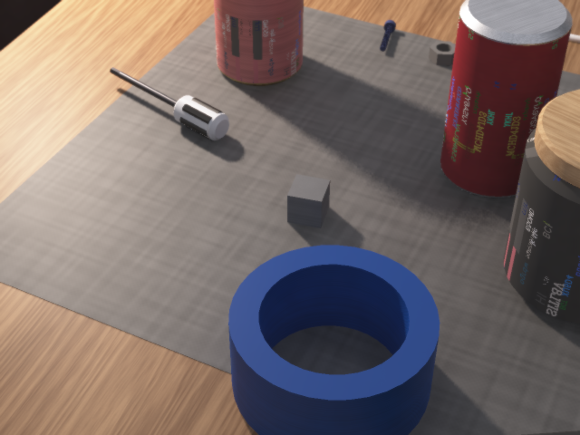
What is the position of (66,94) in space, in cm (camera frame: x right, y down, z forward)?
(-16.6, -9.1, 73.1)

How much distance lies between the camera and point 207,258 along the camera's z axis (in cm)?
59.7

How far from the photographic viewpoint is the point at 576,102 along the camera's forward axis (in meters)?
0.53

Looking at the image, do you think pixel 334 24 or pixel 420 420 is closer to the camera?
pixel 420 420

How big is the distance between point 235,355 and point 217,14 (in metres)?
0.32

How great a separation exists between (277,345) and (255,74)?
256mm

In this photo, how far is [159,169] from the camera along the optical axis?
0.66 meters

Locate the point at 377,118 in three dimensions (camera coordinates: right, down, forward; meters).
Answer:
(0.063, -0.072, 0.708)

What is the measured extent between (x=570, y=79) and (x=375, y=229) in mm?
235

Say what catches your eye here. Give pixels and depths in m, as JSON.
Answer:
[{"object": "screwdriver", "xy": [188, 111], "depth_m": 0.682}]

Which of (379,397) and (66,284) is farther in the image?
(66,284)

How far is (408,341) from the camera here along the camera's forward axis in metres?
0.48

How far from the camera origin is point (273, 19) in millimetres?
700

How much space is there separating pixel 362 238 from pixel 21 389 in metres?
0.22

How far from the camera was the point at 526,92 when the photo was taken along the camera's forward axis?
58.3cm

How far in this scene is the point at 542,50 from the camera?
565 mm

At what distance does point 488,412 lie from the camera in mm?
510

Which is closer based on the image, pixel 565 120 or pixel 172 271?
pixel 565 120
